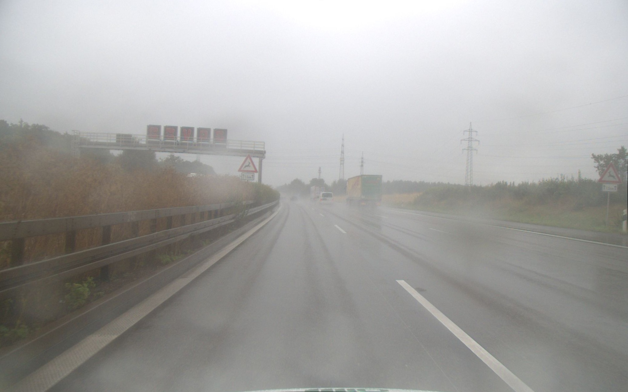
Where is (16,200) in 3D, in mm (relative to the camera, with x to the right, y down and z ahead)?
(-3617, 89, 6307)

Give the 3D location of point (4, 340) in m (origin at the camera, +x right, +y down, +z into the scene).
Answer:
(-2.80, 1.25, 4.69)

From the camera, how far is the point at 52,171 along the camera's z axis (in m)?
6.63

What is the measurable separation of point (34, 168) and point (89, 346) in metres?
2.36

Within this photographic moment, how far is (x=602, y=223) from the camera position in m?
27.2

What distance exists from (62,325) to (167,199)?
7.19m

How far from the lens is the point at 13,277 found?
5417mm

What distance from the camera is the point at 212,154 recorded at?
30208 mm

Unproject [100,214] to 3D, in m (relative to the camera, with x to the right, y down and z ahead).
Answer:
(-3.21, 0.30, 7.74)

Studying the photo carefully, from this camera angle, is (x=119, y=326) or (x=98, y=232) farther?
(x=98, y=232)

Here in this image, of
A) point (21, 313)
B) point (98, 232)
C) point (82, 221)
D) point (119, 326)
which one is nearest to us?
point (21, 313)

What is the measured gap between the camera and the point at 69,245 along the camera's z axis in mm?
7178

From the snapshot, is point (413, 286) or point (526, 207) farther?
point (526, 207)

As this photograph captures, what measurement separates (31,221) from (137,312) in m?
1.68

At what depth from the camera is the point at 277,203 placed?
101 feet

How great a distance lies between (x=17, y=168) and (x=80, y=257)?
4.21 feet

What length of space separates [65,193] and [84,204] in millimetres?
532

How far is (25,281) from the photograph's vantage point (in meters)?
5.30

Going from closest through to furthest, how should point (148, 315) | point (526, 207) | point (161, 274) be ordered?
point (148, 315), point (161, 274), point (526, 207)

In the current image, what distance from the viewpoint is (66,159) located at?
282 inches

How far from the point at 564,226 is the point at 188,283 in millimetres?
24319

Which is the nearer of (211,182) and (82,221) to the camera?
(82,221)

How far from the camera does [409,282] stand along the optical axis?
9297 mm
